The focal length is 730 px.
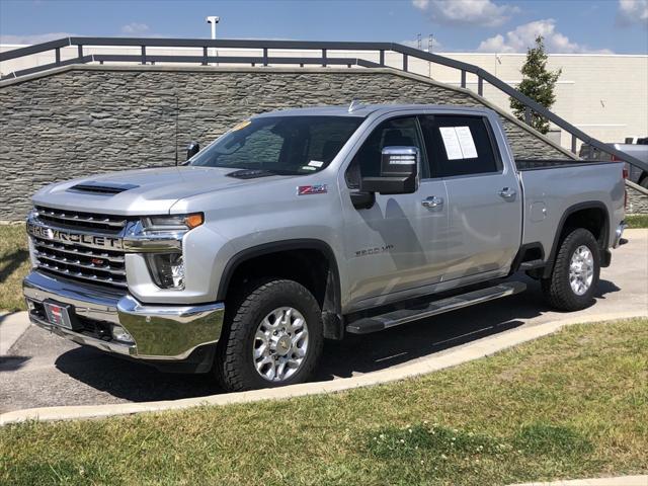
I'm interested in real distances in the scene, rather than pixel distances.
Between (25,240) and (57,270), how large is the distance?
663cm

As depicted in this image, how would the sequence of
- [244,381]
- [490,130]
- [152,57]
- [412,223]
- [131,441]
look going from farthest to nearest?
[152,57], [490,130], [412,223], [244,381], [131,441]

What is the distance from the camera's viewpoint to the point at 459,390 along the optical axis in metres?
4.81

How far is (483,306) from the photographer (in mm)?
8047

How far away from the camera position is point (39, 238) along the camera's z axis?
5086 mm

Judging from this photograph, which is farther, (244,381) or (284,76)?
(284,76)

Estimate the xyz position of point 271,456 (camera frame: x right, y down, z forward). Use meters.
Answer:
(-0.27, 1.09, 3.72)

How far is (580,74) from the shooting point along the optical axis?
3925 cm

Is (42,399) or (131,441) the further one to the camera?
(42,399)

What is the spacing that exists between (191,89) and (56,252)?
998cm

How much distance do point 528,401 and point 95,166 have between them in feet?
37.6

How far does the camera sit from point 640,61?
39.2m

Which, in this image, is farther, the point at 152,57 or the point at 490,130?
the point at 152,57

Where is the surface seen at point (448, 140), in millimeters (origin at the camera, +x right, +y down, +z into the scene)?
(1052, -872, 6168)

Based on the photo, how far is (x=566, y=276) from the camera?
736cm

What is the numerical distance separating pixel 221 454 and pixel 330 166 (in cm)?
225

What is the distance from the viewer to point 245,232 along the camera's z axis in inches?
179

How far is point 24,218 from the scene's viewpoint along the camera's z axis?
14.0 meters

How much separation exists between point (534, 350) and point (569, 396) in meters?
1.06

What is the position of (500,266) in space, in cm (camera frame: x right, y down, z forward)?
(161, 22, 663)

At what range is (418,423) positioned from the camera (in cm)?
417

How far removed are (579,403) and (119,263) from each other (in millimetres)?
2984

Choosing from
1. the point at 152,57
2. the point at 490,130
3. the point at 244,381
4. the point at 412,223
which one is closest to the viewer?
the point at 244,381
